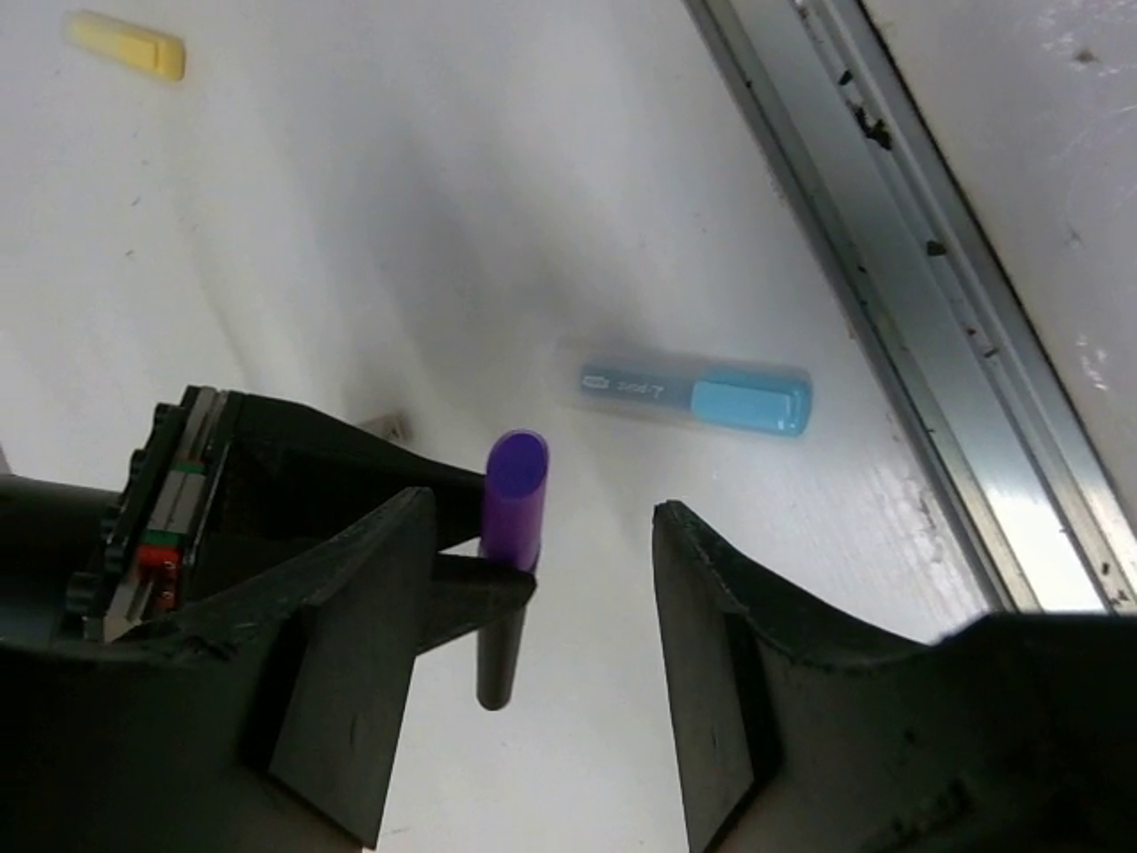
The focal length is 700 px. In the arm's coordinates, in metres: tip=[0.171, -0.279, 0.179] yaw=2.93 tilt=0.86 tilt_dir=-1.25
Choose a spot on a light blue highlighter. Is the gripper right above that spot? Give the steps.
Light blue highlighter: at (697, 393)
Going straight down, the gripper lands at: (747, 421)
Gap right in the picture ≈ -0.021 m
Gap up in the picture ≈ 0.010 m
Picture right, in the arm's axes = (cos(yaw), sin(yaw)) = (cos(2.93), sin(2.93)) = (-0.978, 0.210)
Picture up, in the arm's axes = (-sin(yaw), cos(yaw)) = (-0.210, -0.978)
Move = gap right × picture right + gap up × picture up = -0.021 × (-0.978, 0.210) + 0.010 × (-0.210, -0.978) = (0.018, -0.014) m
Goal = tip + move = (0.171, -0.279) + (0.018, -0.014) = (0.189, -0.293) m
Distance to move = √(0.018² + (-0.014)²) = 0.023 m
Lined up (within 0.02 m)? 0.023 ≥ 0.02, so no
